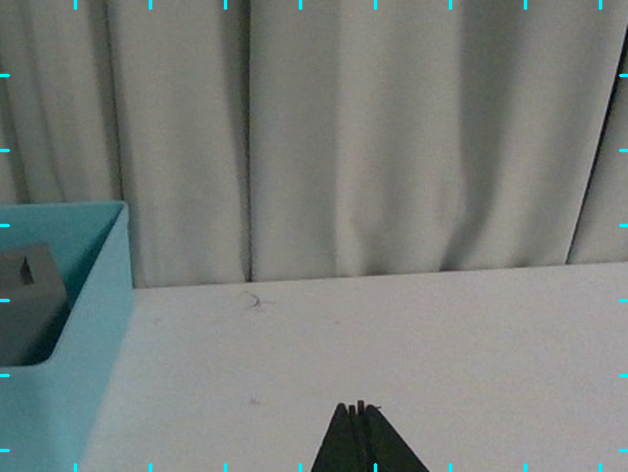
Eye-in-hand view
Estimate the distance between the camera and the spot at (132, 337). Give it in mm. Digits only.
566
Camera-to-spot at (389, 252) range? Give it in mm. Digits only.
650
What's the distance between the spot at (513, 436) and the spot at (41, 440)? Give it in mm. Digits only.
325
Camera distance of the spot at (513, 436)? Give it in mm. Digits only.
468
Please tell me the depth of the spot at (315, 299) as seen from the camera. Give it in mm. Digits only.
623
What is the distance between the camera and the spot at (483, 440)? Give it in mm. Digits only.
465
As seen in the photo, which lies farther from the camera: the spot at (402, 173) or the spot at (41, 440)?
spot at (402, 173)
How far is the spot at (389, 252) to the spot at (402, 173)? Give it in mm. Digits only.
88
